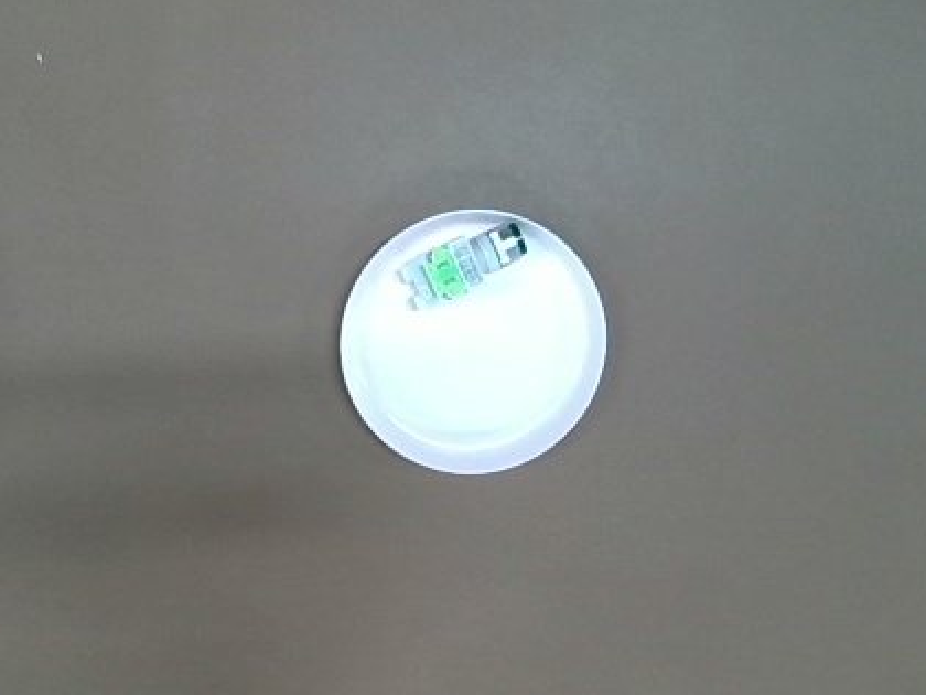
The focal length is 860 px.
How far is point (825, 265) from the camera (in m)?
0.592
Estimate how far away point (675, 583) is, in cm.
64.2
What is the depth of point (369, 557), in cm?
64.0
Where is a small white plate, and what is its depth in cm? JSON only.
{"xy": [472, 385], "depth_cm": 61.1}
